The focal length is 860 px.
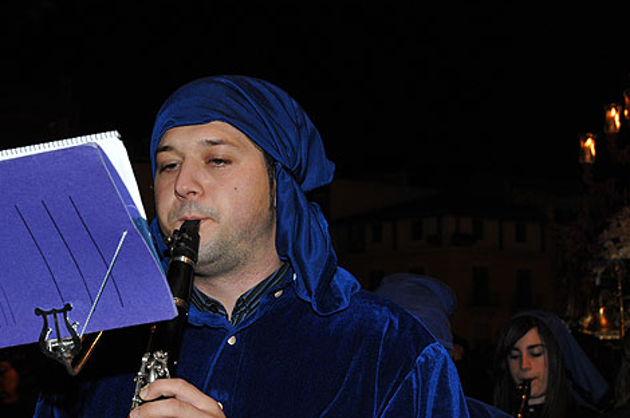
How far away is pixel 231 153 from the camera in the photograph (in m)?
2.08

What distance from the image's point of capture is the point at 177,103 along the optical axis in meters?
2.12

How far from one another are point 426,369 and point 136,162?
26809mm

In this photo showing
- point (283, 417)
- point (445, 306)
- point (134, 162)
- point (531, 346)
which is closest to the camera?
point (283, 417)

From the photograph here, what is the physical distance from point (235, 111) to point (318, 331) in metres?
0.58

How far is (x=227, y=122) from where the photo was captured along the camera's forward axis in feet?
6.87

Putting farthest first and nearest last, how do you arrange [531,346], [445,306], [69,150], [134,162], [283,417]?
[134,162], [531,346], [445,306], [283,417], [69,150]

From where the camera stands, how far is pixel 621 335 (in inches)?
269

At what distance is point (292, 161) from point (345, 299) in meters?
0.38

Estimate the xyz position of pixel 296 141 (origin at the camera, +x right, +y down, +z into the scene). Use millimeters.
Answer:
(-47, -176, 2245)

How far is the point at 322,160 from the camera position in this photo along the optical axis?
7.70 ft

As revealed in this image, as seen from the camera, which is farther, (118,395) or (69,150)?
(118,395)

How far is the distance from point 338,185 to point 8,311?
4676 cm

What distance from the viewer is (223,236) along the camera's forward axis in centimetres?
204

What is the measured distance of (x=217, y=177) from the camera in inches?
80.5

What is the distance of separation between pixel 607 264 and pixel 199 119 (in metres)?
5.83

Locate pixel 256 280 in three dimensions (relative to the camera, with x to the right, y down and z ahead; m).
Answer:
(-0.15, 0.19, 2.21)

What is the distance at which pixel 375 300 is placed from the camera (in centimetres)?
219

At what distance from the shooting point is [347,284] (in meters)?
2.21

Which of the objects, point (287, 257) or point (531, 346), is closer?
point (287, 257)

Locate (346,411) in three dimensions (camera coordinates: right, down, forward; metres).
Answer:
(0.07, 0.46, 1.95)

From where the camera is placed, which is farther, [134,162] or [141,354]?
[134,162]

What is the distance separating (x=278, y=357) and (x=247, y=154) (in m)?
0.50
